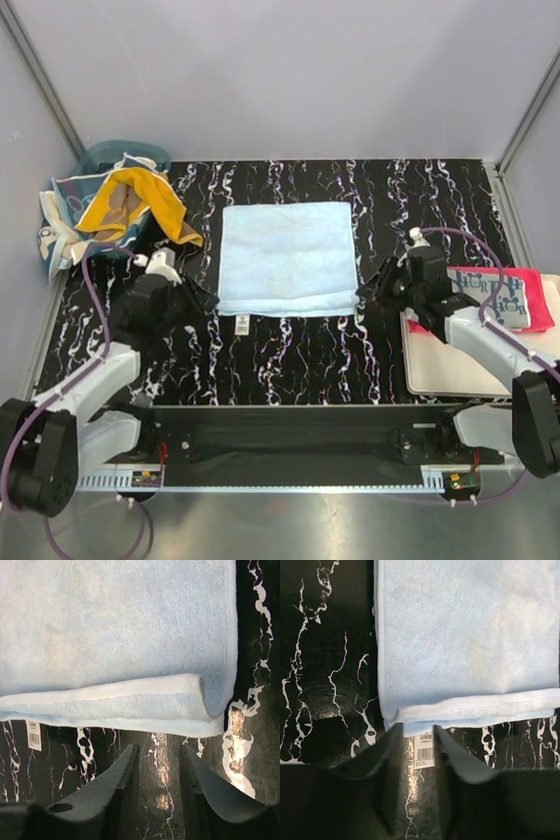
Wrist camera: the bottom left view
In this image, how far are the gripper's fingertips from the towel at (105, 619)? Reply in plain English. 167 mm, roughly.
